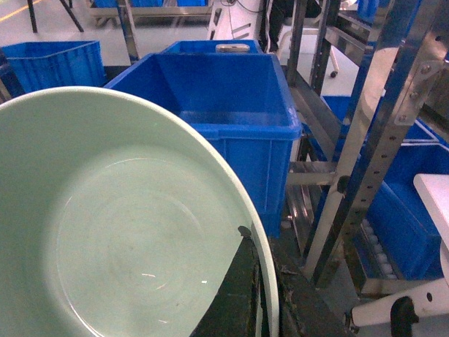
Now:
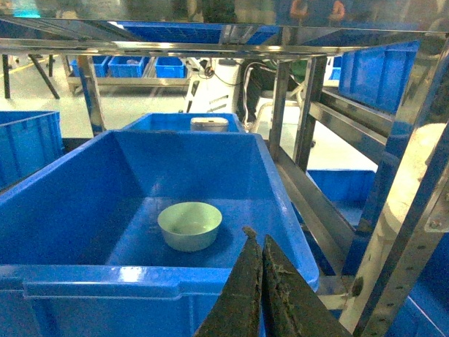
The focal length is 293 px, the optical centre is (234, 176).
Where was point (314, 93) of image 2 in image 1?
[331, 16]
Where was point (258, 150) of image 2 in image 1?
[273, 69]
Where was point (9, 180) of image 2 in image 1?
hidden
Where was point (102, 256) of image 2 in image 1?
hidden
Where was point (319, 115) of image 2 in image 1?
[335, 41]
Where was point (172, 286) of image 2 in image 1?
[214, 131]
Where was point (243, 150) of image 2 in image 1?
[260, 69]
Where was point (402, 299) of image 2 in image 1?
[379, 183]
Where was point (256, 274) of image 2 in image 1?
on the gripper
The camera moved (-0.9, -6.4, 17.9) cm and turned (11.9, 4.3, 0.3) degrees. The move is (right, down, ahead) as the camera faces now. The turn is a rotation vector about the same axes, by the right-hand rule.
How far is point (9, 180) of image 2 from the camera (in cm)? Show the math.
In image 1: hidden, so can't triangulate
Depth by eye ~ 79.4 cm
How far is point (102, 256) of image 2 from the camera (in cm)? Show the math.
In image 1: hidden, so can't triangulate
Depth by eye ~ 51.4 cm
